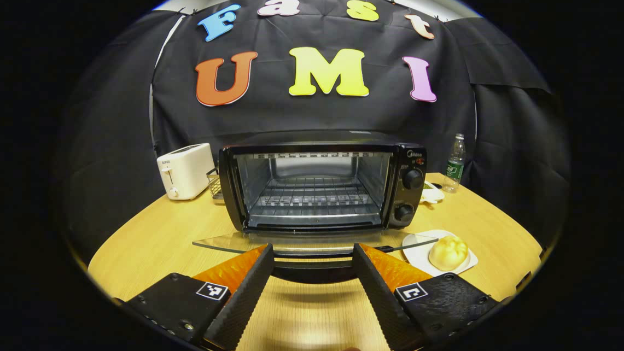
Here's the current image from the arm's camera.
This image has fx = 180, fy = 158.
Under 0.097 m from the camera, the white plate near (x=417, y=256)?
no
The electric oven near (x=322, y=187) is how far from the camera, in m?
0.433 m
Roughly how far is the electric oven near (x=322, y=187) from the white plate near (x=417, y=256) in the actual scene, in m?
0.283 m
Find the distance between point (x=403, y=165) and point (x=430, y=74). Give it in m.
0.782 m
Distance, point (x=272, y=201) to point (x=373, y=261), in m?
0.296 m
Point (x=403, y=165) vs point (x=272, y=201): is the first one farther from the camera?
no
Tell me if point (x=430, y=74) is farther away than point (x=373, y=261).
yes
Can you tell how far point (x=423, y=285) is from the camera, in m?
0.059 m
